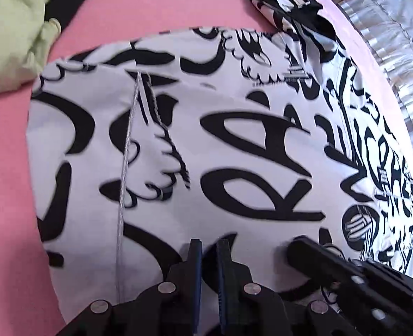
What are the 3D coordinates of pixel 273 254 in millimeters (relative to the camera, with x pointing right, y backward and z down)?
(47, -138, 59)

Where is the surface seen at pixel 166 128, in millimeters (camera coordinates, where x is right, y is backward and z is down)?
(-27, -144, -27)

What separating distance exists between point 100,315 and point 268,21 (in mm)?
387

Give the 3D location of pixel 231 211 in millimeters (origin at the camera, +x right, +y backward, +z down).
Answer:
(16, -139, 28)

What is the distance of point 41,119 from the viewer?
0.117 m

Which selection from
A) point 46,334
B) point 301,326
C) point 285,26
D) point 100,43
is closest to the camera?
point 301,326

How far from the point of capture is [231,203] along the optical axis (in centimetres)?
14.1

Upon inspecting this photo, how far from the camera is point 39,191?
10.6cm

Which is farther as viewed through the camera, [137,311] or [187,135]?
[187,135]

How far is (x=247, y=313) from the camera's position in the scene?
0.209 ft

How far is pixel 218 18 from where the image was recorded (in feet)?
0.755

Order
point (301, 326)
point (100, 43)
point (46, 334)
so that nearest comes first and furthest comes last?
1. point (301, 326)
2. point (46, 334)
3. point (100, 43)

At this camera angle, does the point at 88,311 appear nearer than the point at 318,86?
Yes

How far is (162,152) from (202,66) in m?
0.095

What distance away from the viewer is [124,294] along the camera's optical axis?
10.3cm

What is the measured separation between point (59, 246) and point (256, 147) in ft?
0.504

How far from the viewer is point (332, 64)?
264mm

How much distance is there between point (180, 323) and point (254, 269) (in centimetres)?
8.4

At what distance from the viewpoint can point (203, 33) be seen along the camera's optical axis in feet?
0.644

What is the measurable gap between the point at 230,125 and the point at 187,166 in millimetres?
50

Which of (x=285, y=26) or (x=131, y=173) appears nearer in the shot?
(x=131, y=173)

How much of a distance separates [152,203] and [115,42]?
14.6 centimetres

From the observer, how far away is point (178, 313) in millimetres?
62
